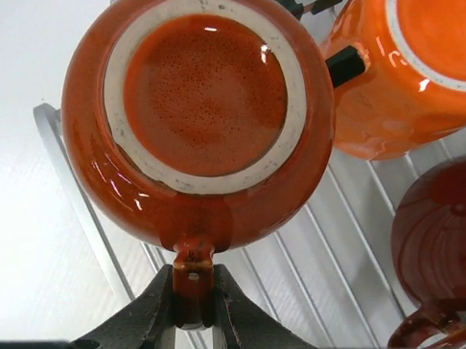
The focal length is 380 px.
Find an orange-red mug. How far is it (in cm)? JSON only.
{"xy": [198, 121], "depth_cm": 10.0}
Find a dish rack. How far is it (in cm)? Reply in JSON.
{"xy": [320, 274], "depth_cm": 26.6}
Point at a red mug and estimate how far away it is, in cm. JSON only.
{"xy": [452, 220], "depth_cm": 19.2}
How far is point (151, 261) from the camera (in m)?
0.27
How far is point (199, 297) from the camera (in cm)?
11.5
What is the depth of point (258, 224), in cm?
10.7
